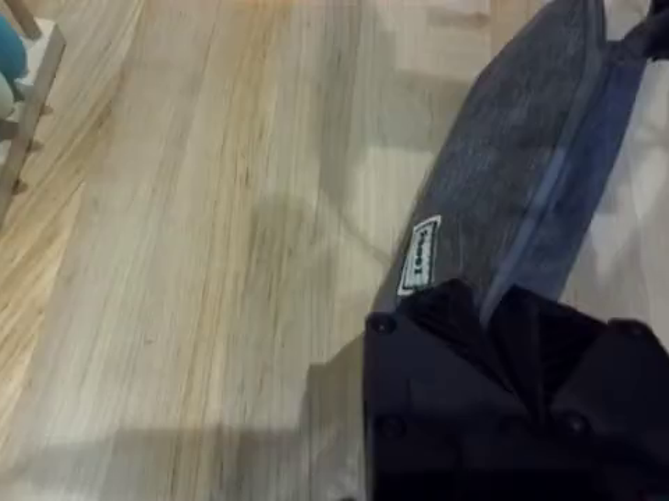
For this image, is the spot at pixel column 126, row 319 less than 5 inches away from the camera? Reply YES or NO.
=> NO
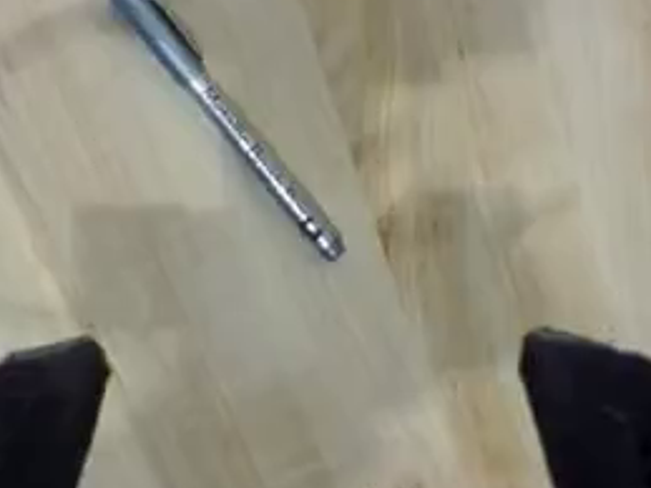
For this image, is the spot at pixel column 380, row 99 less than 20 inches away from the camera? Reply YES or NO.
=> YES
